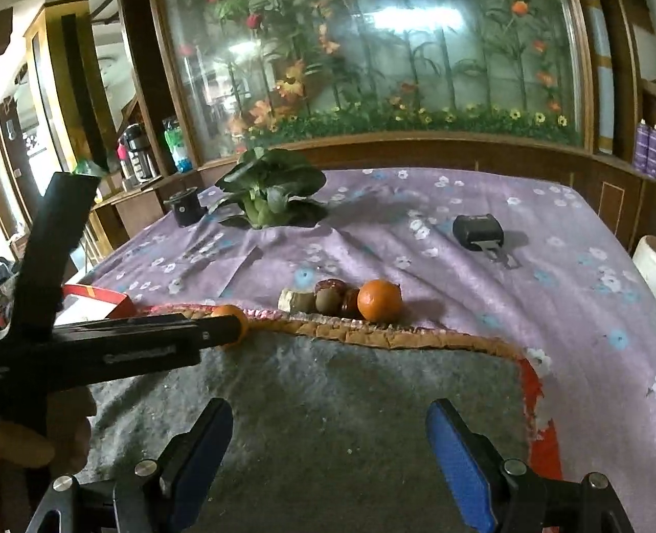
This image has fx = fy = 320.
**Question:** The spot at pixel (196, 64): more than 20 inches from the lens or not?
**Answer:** Yes

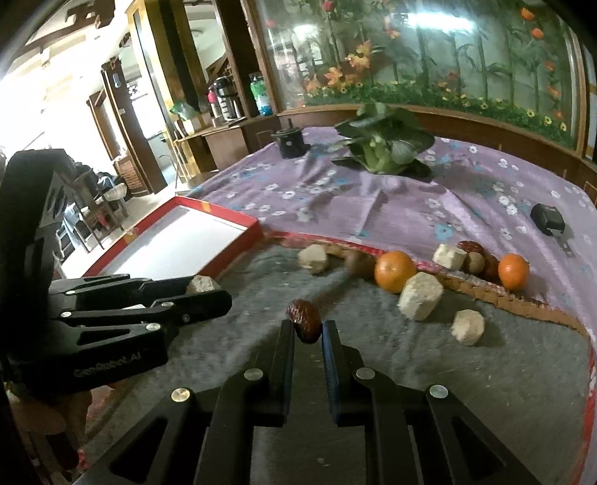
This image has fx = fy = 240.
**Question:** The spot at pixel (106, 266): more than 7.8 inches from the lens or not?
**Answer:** Yes

